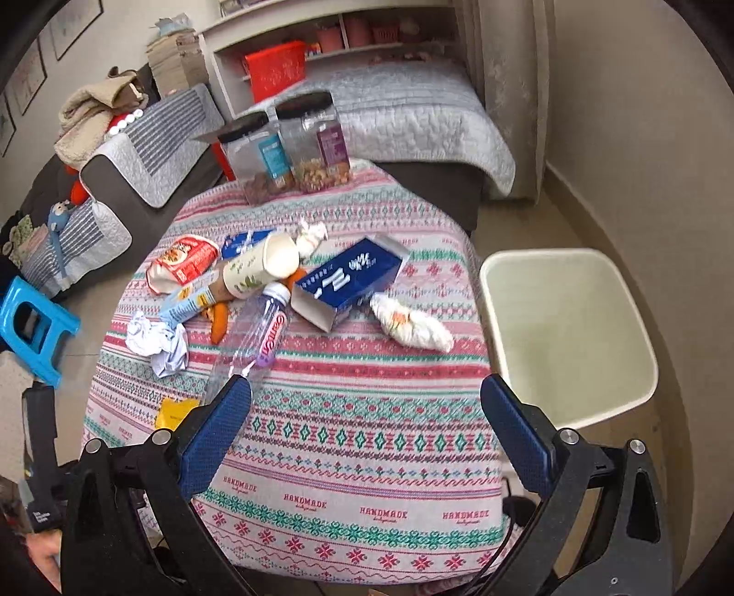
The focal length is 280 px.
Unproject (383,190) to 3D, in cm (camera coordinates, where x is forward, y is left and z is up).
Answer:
(41.9, -2.5, 17.1)

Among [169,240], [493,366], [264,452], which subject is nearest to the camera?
[264,452]

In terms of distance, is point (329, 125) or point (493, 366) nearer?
point (493, 366)

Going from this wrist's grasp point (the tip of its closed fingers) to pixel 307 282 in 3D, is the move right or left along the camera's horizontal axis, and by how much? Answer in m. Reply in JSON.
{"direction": "left", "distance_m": 0.059}

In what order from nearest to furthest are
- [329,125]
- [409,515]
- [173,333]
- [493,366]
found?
[409,515] → [493,366] → [173,333] → [329,125]

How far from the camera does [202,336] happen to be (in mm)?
328

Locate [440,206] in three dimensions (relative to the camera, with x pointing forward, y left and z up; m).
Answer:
(0.603, -0.165, 0.212)

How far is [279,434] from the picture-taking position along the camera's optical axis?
24.4cm

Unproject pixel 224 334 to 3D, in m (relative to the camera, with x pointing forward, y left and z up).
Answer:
(0.319, 0.179, -0.044)

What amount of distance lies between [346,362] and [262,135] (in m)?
0.38

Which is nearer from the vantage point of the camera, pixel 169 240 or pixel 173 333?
pixel 173 333

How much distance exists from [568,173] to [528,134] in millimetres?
237

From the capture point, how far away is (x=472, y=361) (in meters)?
0.26

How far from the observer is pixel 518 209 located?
2.447ft

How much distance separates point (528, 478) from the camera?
0.06 m

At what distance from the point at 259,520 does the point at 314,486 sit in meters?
0.07

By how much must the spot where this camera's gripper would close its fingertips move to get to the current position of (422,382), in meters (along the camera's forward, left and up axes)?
(0.128, -0.051, -0.042)

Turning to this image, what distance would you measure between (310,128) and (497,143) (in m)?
0.34

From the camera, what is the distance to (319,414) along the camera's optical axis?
251mm

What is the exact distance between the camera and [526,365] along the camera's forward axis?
450 millimetres

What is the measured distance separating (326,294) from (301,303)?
0.04 metres

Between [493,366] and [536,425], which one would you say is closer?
[536,425]

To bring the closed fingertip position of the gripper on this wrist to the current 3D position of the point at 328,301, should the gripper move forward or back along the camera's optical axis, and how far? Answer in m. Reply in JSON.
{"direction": "forward", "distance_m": 0.124}

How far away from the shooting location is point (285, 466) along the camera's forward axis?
0.23 meters

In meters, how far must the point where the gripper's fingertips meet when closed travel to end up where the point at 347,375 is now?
0.15

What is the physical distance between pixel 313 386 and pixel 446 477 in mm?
156

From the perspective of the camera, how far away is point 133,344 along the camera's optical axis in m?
0.24
